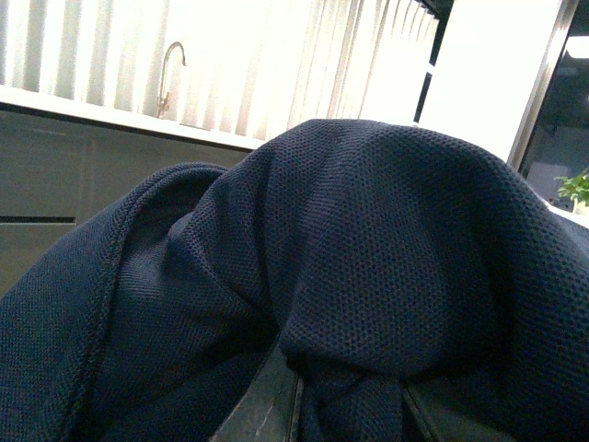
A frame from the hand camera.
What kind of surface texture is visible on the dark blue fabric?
A fine woven or knitted texture
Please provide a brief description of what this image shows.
A bunched-up piece of dark navy fabric is held close to the camera, with a kitchen-like area containing a tap, a light-coloured counter and grey cabinet fronts in the background.
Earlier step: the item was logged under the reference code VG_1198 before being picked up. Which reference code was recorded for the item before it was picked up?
VG_1198
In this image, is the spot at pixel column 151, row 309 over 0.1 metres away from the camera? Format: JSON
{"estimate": false}
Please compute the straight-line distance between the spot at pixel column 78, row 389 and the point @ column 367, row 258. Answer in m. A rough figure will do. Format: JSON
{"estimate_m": 0.07}
